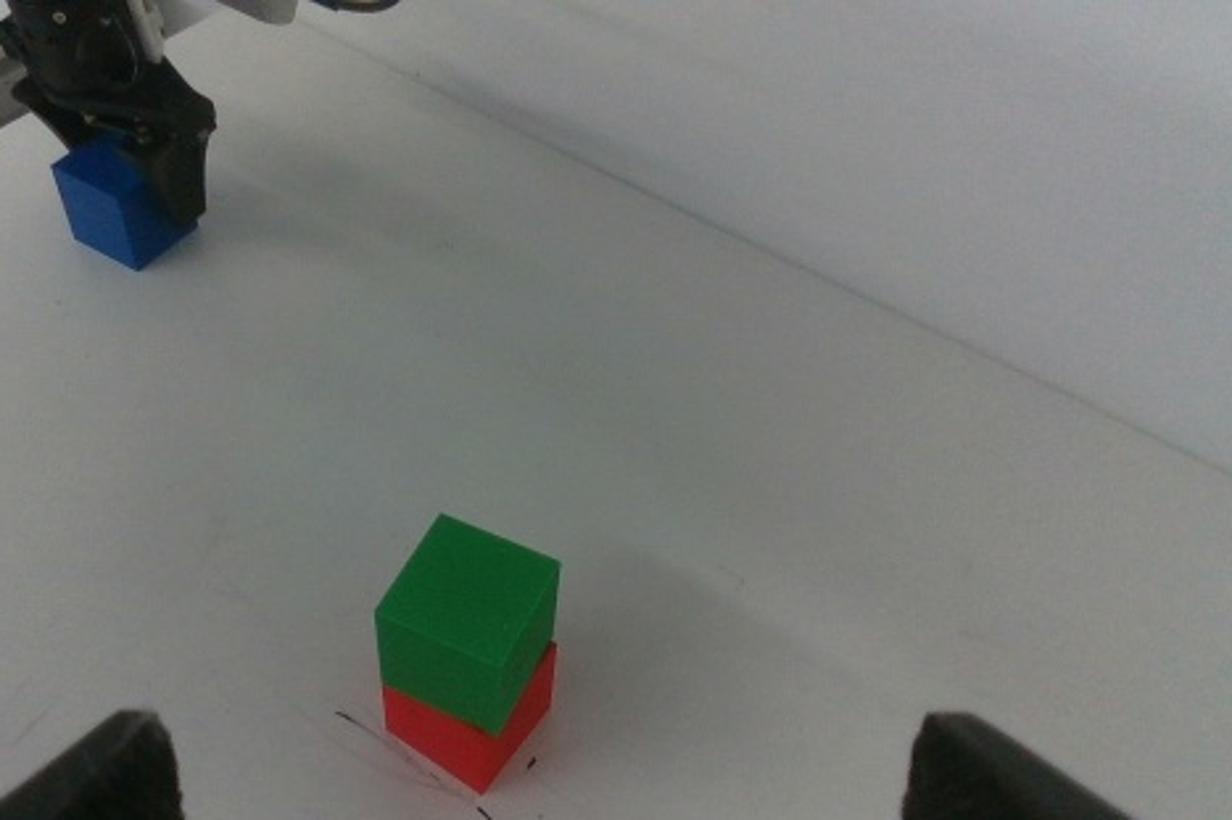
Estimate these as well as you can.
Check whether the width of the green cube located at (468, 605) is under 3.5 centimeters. No
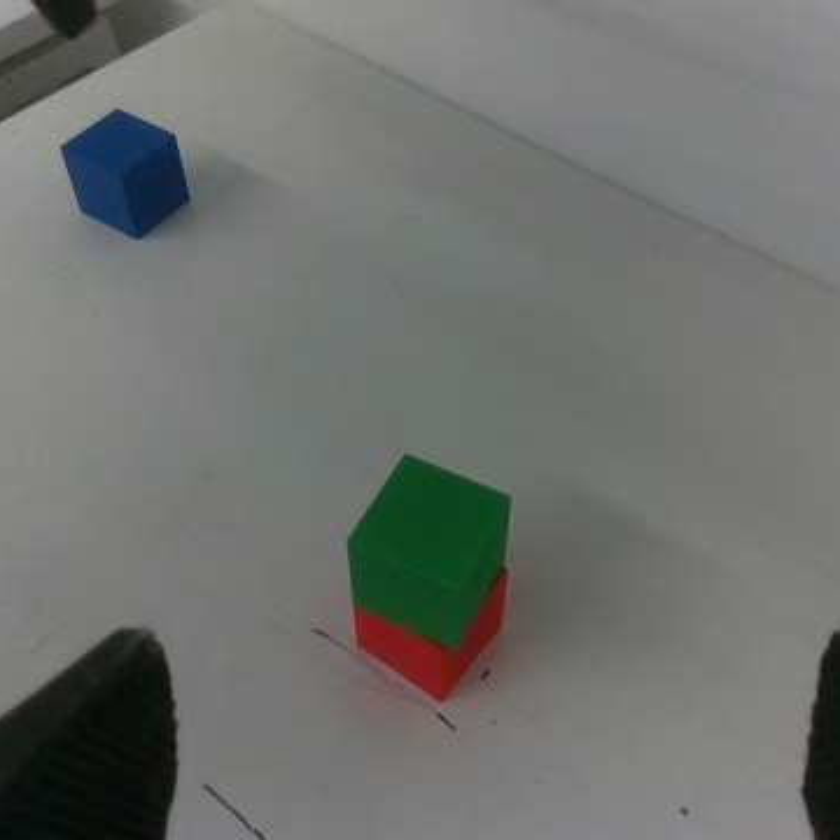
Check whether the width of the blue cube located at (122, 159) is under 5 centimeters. No
